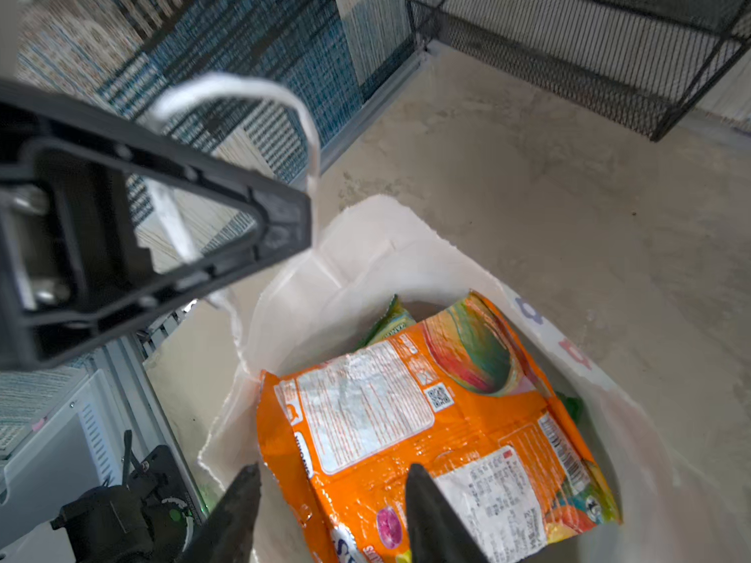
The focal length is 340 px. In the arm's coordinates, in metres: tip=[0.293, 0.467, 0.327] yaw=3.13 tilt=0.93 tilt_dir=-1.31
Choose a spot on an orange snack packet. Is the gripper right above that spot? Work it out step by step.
Orange snack packet: pixel (441, 398)
Where the gripper would land: (383, 473)
Offset right in the picture: about 0.032 m
Offset up in the picture: about 0.033 m
Picture right, in the arm's axes = (cos(yaw), sin(yaw)) = (cos(3.13), sin(3.13)) = (-1.000, 0.012)
Picture up, in the arm's axes = (-sin(yaw), cos(yaw)) = (-0.012, -1.000)
Move = offset right * picture right + offset up * picture up = 0.032 * (-1.000, 0.012) + 0.033 * (-0.012, -1.000) = (-0.032, -0.033) m
Goal = tip + move = (0.293, 0.467) + (-0.032, -0.033) = (0.261, 0.434) m
Length of the move = sqrt((-0.032)^2 + (-0.033)^2) = 0.046 m
Lined up (within 0.02 m)? 0.046 >= 0.02, so no
